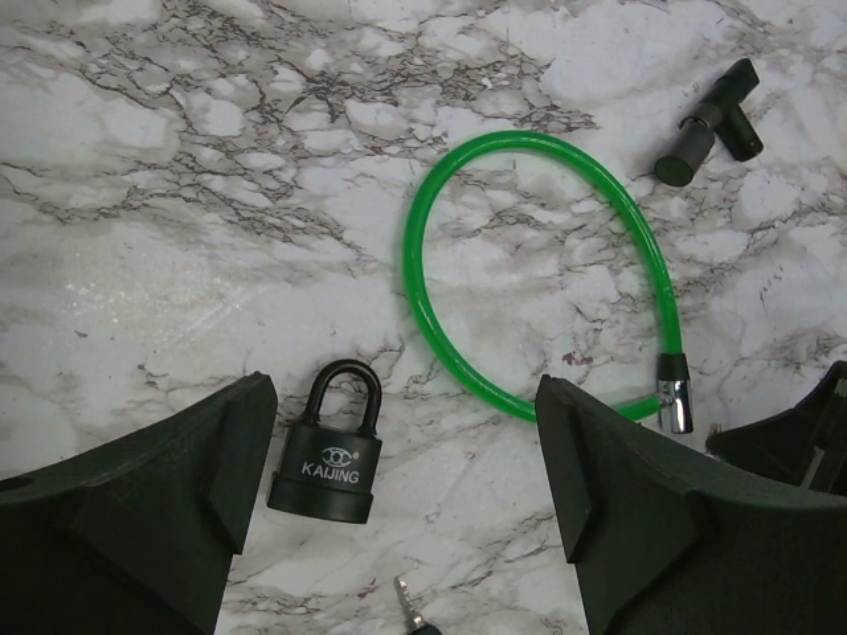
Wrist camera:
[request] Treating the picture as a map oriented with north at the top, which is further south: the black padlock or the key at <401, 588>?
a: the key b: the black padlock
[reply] a: the key
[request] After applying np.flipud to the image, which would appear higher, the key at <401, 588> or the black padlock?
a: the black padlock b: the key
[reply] b: the key
